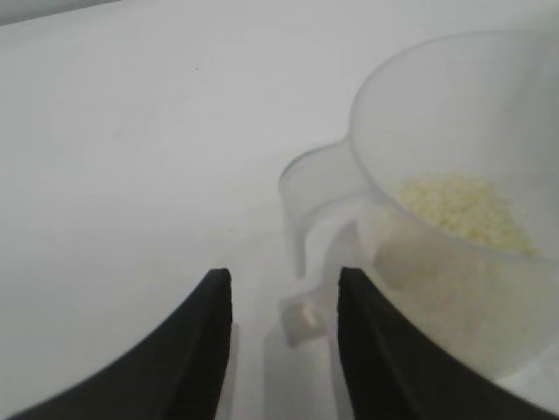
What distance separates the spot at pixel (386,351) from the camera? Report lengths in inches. roughly 3.2 inches
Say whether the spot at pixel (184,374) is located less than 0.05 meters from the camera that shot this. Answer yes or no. no
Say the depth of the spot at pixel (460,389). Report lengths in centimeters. roughly 6.9 centimeters
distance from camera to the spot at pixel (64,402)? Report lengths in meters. roughly 0.064 meters
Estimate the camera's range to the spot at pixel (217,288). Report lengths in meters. roughly 0.106 meters
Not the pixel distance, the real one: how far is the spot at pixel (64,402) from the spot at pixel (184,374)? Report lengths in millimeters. roughly 17 millimeters
